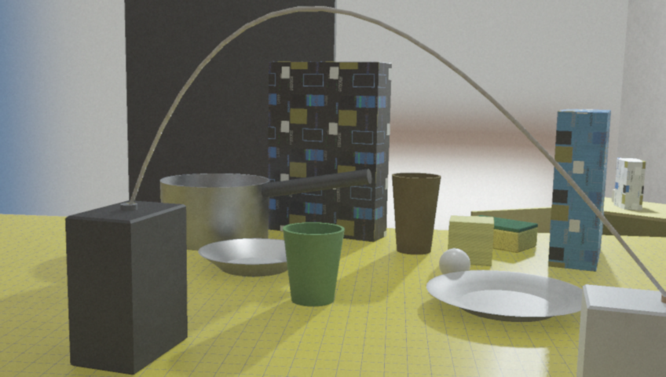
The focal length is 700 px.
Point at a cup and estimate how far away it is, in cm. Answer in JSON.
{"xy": [312, 261], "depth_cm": 75.8}
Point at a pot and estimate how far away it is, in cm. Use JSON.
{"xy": [239, 203], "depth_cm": 102.8}
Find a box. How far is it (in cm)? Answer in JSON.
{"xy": [588, 173], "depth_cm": 93.5}
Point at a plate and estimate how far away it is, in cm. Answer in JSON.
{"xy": [247, 255], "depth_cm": 97.7}
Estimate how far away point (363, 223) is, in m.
1.11
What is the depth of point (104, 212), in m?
0.60
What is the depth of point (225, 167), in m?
2.85
